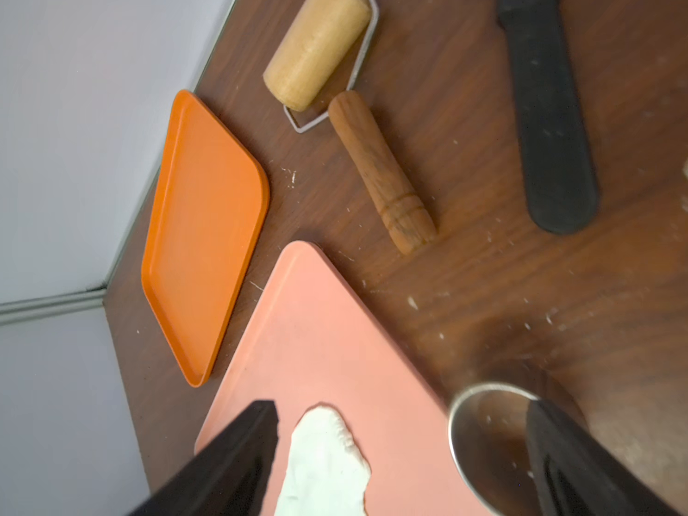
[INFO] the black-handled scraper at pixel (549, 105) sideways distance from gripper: Right: 0.083 m.
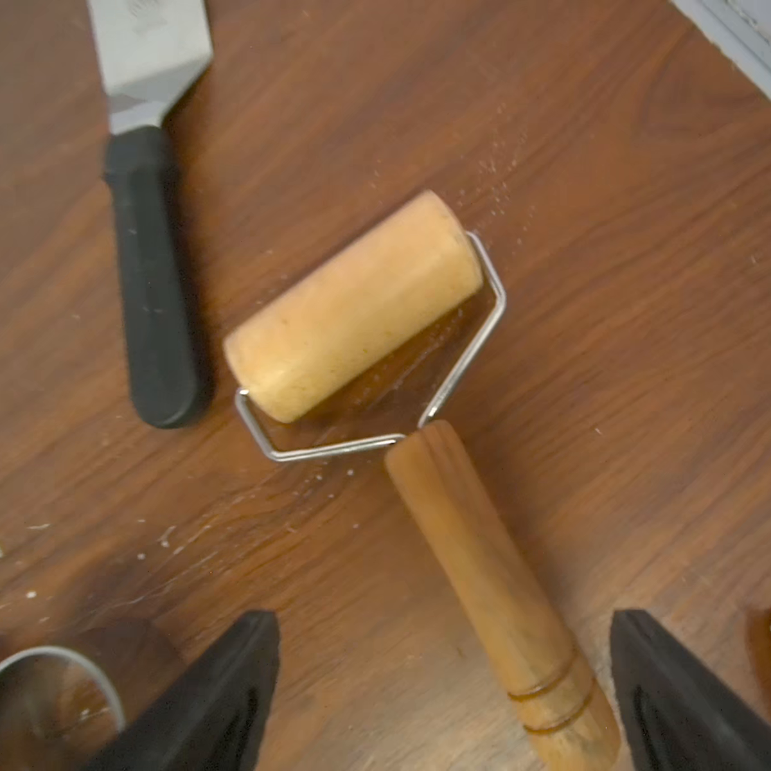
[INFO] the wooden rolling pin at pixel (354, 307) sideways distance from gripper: Left: 0.024 m.
